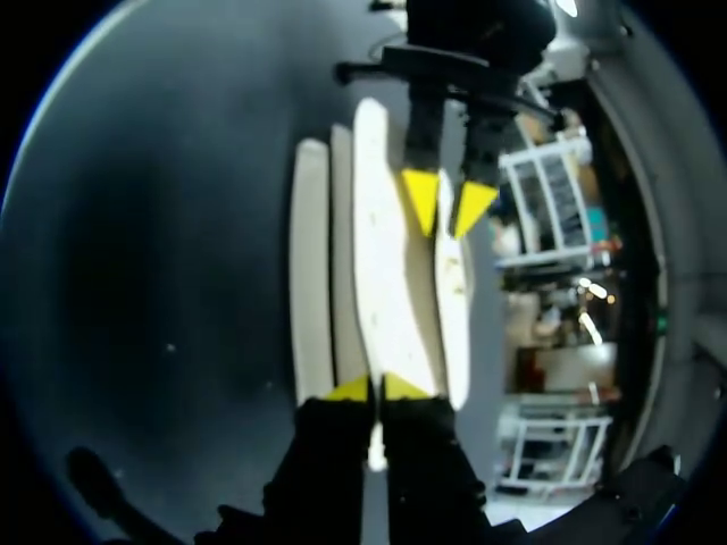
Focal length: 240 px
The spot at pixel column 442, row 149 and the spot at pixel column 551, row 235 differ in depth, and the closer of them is the spot at pixel column 442, row 149.
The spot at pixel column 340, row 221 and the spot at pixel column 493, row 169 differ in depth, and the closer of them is the spot at pixel column 493, row 169.
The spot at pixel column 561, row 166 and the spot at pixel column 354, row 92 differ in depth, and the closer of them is the spot at pixel column 354, row 92.
